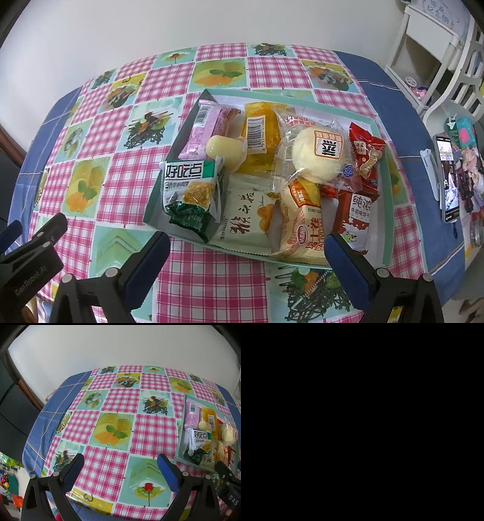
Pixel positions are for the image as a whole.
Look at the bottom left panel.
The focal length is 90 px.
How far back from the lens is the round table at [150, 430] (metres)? About 0.245 metres from the camera.
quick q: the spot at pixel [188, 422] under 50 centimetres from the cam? Yes.
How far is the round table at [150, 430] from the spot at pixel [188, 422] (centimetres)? It comes to 11.3 centimetres.
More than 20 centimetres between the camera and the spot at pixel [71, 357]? Yes.
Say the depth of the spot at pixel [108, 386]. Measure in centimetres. Its depth is about 37.8 centimetres.
